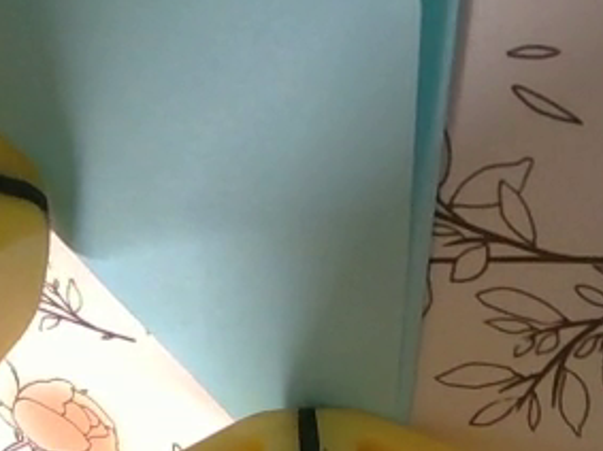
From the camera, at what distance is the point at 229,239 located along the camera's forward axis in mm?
84

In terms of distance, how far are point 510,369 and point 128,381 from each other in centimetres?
4.9

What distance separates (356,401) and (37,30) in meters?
0.05

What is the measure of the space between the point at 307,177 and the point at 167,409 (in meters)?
0.04

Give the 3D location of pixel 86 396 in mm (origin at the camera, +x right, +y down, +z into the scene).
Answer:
(-28, 22, 112)

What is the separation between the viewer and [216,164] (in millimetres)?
80

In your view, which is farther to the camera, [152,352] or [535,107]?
[152,352]

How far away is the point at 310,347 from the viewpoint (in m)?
0.09

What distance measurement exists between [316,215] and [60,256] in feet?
0.12

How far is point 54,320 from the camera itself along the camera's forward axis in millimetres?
107

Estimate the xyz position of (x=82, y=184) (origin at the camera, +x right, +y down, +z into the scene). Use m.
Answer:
(-0.023, -0.004, 0.088)

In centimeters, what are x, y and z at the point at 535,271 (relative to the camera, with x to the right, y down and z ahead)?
(2.1, 0.4, 7.4)

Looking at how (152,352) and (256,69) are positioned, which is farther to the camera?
(152,352)

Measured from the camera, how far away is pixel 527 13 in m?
0.06

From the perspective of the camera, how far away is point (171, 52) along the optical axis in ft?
0.25

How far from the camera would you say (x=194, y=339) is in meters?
0.10

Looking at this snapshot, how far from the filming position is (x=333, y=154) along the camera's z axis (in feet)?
0.24

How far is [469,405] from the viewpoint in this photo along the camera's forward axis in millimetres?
85

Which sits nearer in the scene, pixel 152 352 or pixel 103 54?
pixel 103 54
